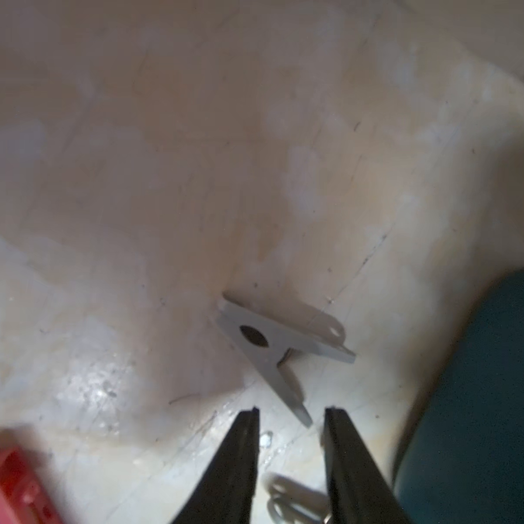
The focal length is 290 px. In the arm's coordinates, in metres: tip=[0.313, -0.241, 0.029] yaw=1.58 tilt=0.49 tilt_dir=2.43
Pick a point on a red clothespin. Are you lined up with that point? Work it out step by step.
Red clothespin: at (1, 494)
Where the gripper would land: (273, 394)
Offset right in the picture ≈ -0.079 m
Offset up in the picture ≈ -0.007 m
Picture right, in the arm's axes = (cos(yaw), sin(yaw)) = (cos(1.58), sin(1.58)) = (-0.009, 1.000)
Picture up, in the arm's axes = (-sin(yaw), cos(yaw)) = (-1.000, -0.009)
Move = offset right × picture right + offset up × picture up = -0.079 × (-0.009, 1.000) + (-0.007) × (-1.000, -0.009) = (0.008, -0.079) m
New position = tip + move = (0.313, -0.241) + (0.008, -0.079) = (0.321, -0.320) m
Length of the move = √(0.008² + (-0.079)²) = 0.079 m
Lined up (within 0.02 m)? 0.079 ≥ 0.02, so no
